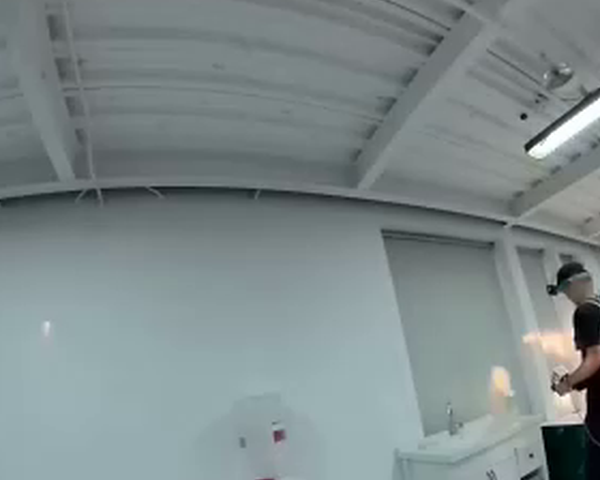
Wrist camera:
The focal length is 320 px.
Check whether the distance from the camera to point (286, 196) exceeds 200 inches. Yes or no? no
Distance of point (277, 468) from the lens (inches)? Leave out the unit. 55.9
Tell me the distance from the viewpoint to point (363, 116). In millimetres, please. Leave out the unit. 2245
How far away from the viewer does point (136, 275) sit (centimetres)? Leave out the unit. 205.9
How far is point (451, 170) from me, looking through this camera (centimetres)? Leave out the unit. 277.2
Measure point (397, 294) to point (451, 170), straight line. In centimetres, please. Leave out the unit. 123.4
